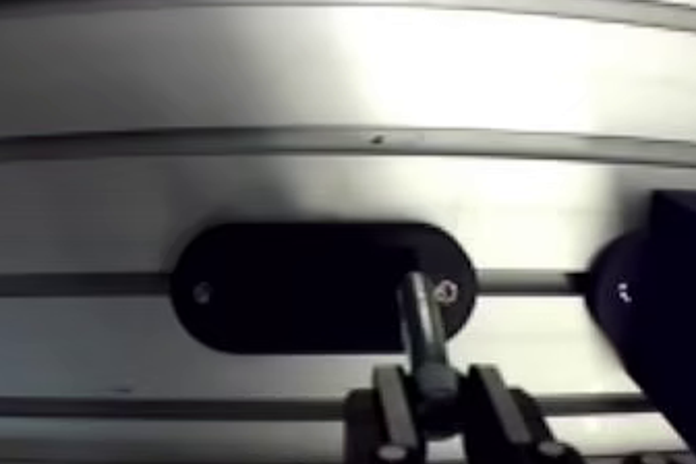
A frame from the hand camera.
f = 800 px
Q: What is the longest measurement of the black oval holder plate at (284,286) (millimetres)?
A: about 104mm
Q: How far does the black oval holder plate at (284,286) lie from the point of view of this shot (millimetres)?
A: about 259mm
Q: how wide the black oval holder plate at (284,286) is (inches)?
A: about 1.7in
